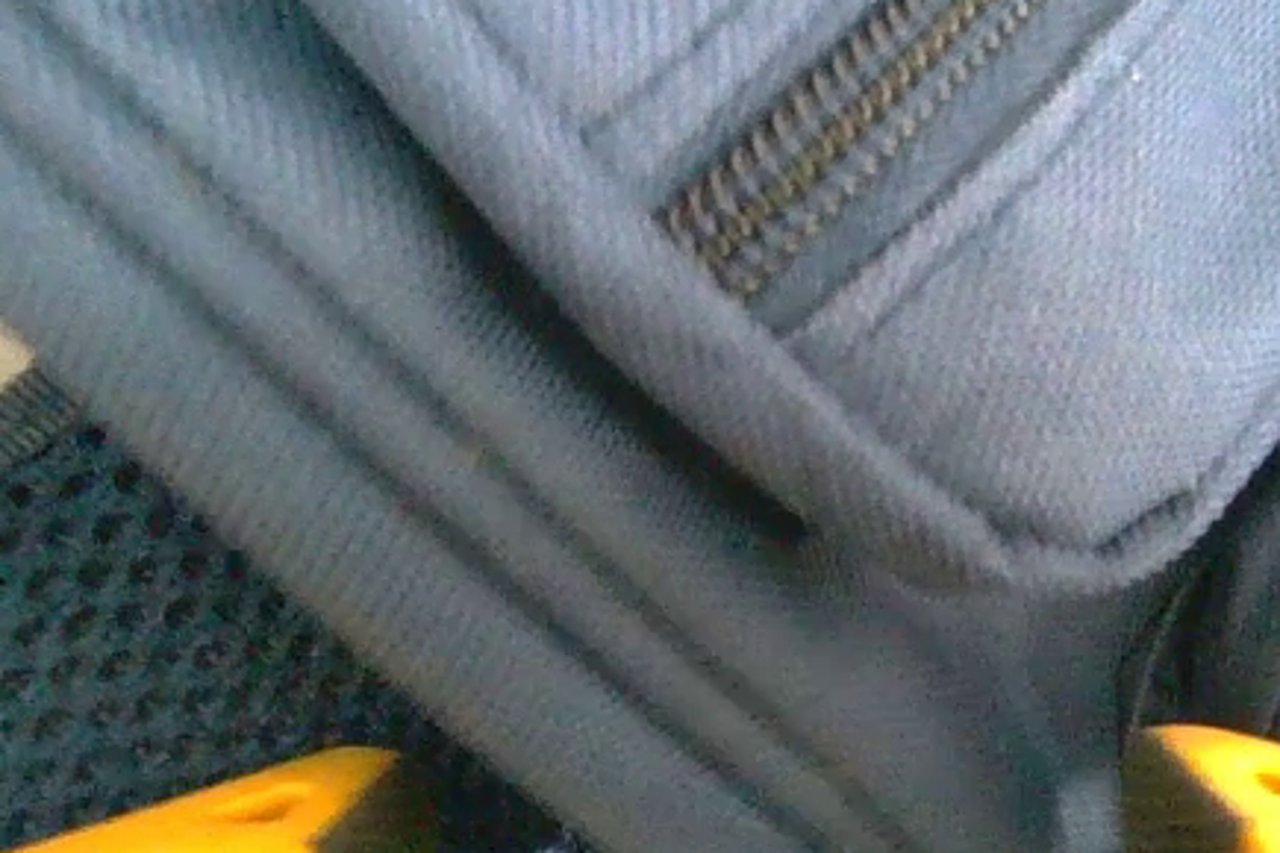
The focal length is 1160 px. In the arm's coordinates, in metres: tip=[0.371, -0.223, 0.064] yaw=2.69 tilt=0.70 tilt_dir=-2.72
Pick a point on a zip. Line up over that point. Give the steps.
Zip: pixel (972, 22)
Spot straight below the gripper: (778, 801)
Gap right in the image ~ 0.003 m
Gap up in the image ~ 0.057 m
Image right, in the arm's axes = (cos(yaw), sin(yaw)) = (cos(2.69), sin(2.69)) = (-0.900, 0.436)
Image up, in the arm's axes = (-sin(yaw), cos(yaw)) = (-0.436, -0.900)
Move = gap right * image right + gap up * image up = 0.003 * (-0.900, 0.436) + 0.057 * (-0.436, -0.900) = (-0.028, -0.050) m
New position = tip + move = (0.371, -0.223) + (-0.028, -0.050) = (0.343, -0.273) m
Length of the move = sqrt((-0.028)**2 + (-0.050)**2) = 0.057 m
Lined up before moving (within 0.02 m)? 0.057 >= 0.02, so no
